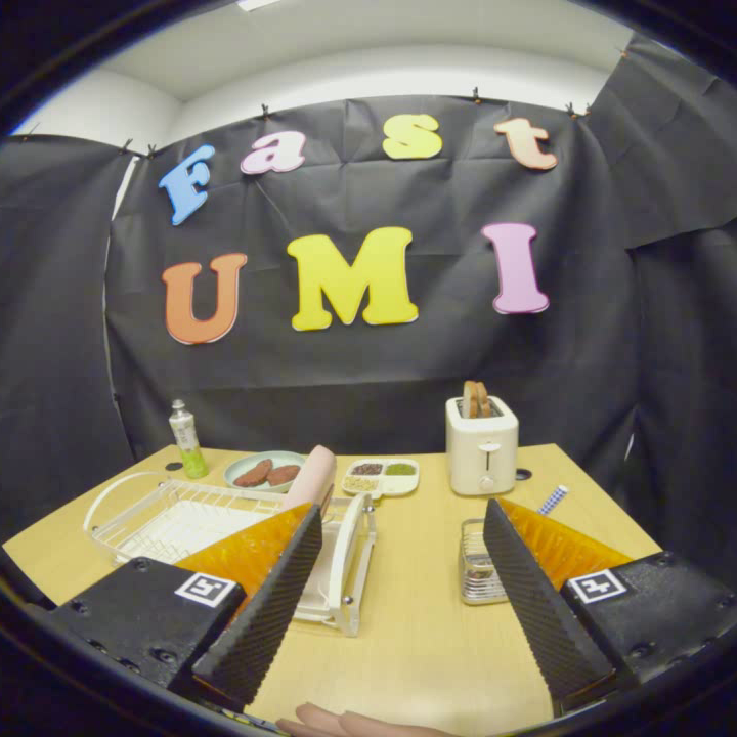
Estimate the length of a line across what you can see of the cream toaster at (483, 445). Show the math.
Actual span ≈ 12.9 cm
Opposite edges: (447, 446), (517, 445)
Span in the image = √((517 - 447)² + (446 - 445)²) = 70 px
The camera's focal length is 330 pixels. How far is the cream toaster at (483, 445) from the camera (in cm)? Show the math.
Distance = focal length · actual span / span in the image = 330 · 12.9 / 70 = 60.8 cm
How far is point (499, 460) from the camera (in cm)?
56.8
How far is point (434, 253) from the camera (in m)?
0.86
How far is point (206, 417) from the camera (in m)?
0.88
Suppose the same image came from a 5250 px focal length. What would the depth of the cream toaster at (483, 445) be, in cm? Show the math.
Distance = focal length · actual span / span in the image = 5250 · 12.9 / 70 = 967.5 cm
